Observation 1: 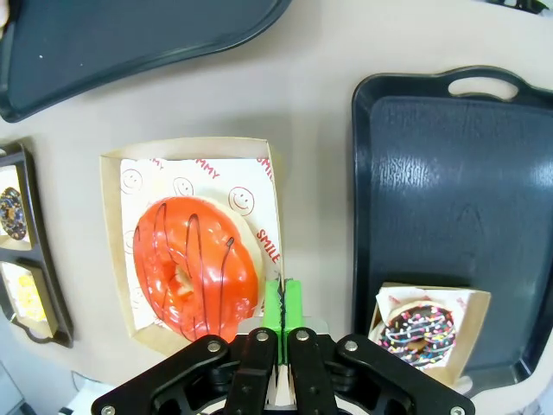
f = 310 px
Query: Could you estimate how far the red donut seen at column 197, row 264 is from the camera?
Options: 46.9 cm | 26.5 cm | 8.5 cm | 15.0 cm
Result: 15.0 cm
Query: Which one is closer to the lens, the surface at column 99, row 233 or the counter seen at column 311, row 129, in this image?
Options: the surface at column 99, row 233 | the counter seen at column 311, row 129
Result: the counter seen at column 311, row 129
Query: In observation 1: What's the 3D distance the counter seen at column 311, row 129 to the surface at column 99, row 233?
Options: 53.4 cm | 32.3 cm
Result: 32.3 cm
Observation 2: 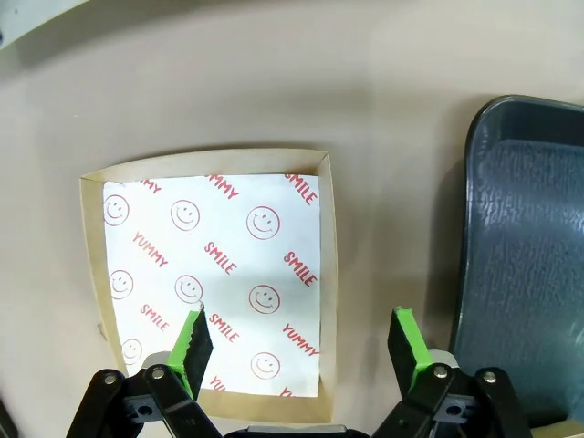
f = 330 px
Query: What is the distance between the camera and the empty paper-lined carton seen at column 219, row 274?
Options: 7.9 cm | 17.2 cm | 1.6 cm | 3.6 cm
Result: 17.2 cm
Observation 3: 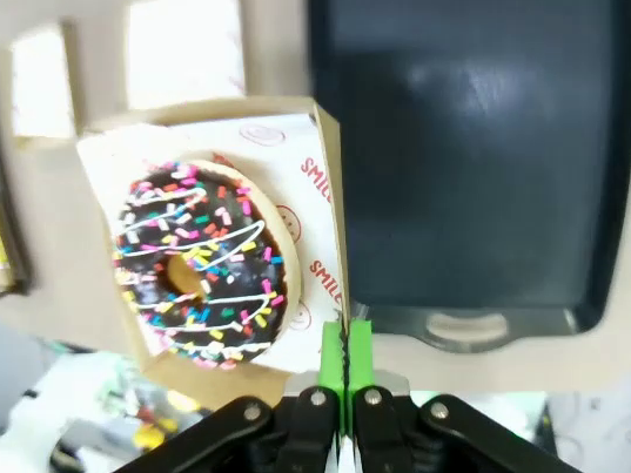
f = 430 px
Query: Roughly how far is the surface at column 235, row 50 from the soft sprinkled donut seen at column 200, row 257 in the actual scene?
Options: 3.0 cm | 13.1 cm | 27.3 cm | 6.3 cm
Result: 27.3 cm
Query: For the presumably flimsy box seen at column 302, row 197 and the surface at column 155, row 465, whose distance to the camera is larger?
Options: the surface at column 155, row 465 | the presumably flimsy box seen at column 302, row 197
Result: the presumably flimsy box seen at column 302, row 197
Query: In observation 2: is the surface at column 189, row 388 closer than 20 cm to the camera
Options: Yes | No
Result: Yes
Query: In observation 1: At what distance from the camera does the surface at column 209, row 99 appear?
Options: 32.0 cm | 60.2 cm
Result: 32.0 cm
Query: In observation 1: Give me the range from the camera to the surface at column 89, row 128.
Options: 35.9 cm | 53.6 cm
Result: 35.9 cm
